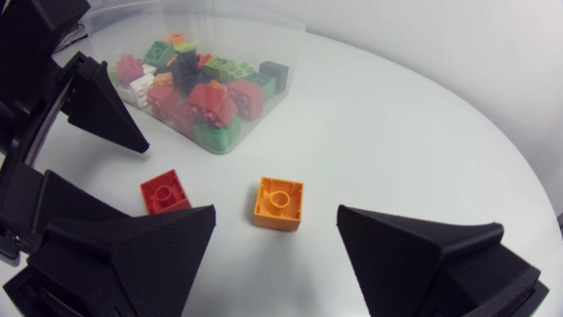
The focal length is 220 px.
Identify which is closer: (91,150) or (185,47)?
(185,47)

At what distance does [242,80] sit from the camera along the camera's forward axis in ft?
0.520

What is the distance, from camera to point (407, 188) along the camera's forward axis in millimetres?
194

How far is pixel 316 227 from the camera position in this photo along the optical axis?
0.164 meters

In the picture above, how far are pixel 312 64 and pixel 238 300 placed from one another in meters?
0.341

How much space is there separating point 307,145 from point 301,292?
136 millimetres

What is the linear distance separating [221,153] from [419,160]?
0.701 ft

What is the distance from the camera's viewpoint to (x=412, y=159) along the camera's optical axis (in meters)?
0.220

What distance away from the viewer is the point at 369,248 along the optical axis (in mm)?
76

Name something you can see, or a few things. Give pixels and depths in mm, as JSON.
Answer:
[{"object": "orange brick", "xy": [276, 203], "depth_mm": 160}]

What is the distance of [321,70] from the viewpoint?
33.0 cm

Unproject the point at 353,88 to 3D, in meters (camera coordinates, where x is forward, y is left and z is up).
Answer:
(0.305, -0.107, 0.103)

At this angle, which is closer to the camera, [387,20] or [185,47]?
[185,47]

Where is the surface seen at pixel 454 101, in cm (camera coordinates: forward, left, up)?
(34.1, -35.2, 11.3)

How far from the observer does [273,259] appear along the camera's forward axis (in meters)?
0.145

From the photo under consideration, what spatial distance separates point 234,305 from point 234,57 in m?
0.164

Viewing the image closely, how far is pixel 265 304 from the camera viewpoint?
12.3cm

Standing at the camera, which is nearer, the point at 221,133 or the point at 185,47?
the point at 185,47
